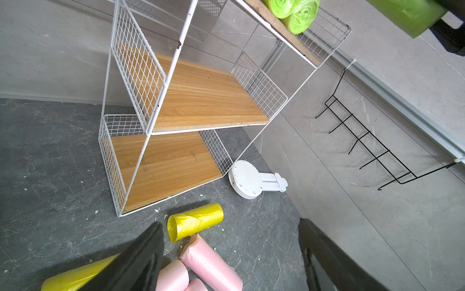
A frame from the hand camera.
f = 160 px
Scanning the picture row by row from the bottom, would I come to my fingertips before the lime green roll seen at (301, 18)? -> Yep.
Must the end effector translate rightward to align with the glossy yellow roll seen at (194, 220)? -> nope
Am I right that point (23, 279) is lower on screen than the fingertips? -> Yep.
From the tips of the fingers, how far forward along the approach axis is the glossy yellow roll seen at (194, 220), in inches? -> 7.3 inches or so.
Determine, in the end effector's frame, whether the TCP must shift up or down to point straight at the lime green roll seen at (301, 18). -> To aim directly at the lime green roll seen at (301, 18), the end effector must shift, in its own frame, up.
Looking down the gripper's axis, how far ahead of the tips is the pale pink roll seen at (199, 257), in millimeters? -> 133 millimeters along the approach axis.
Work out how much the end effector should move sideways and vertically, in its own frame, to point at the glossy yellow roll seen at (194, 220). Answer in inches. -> In gripper coordinates, pointing the fingers straight at the glossy yellow roll seen at (194, 220) calls for a shift of 3.3 inches left and 8.9 inches down.
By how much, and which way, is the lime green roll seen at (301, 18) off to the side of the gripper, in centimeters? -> Best guess: 9.4 centimeters right.
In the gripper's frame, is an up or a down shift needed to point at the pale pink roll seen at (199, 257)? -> In the gripper's frame, pointing straight at the pale pink roll seen at (199, 257) requires the gripper to move down.
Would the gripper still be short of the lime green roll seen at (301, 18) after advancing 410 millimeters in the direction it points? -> nope
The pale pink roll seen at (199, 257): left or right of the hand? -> It's left for the pale pink roll seen at (199, 257).
